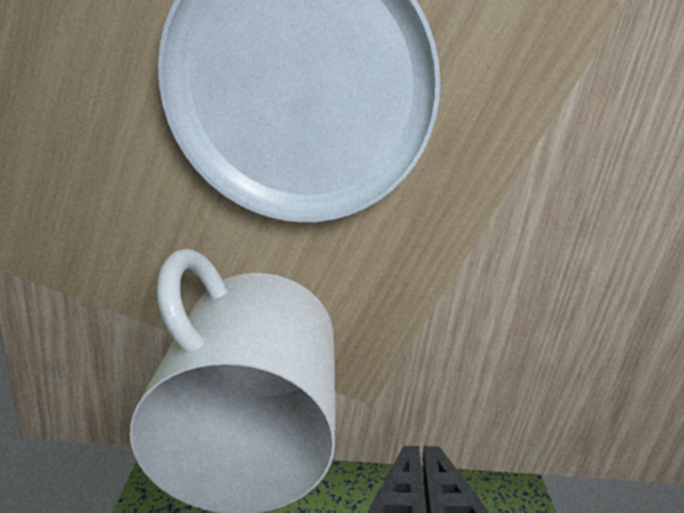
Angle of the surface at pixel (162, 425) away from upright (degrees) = 1
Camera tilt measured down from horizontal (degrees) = 65
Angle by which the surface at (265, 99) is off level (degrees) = 0
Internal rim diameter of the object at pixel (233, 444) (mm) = 94
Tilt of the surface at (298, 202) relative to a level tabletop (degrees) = 32
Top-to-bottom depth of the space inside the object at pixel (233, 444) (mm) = 87
